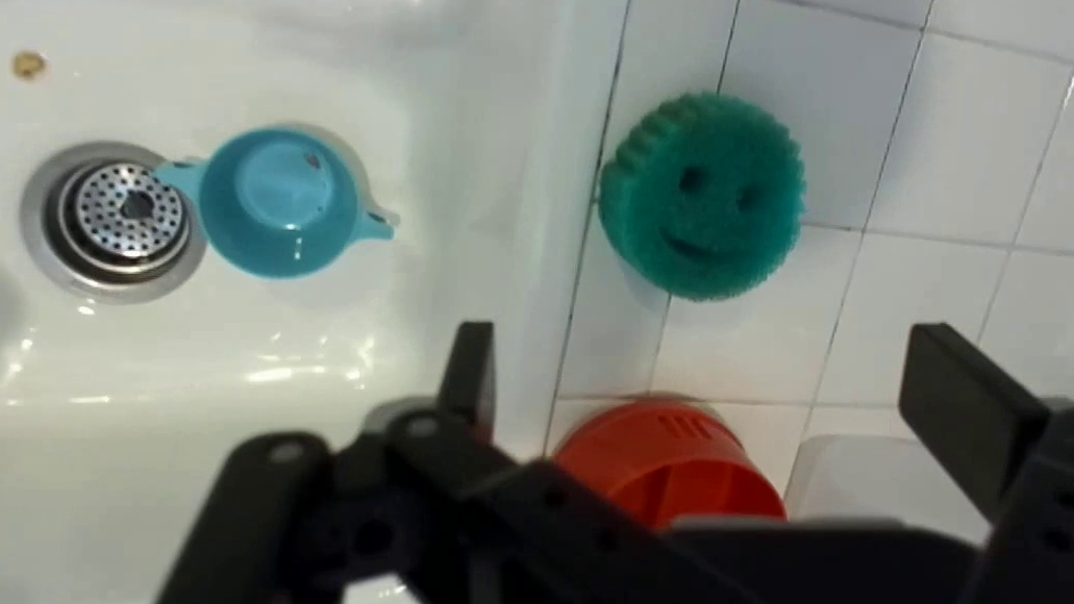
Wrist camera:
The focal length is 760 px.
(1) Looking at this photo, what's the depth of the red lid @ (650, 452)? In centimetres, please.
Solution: Approximately 37.2 cm
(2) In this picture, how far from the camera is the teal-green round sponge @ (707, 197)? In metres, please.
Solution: Approximately 0.355 m
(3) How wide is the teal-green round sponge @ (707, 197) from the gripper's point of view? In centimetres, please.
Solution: Approximately 9.7 cm
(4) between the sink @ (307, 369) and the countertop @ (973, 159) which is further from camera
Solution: The sink
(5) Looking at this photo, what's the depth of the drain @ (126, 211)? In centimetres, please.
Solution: Approximately 51.2 cm
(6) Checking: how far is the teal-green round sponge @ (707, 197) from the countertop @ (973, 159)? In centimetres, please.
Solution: Approximately 18.7 cm
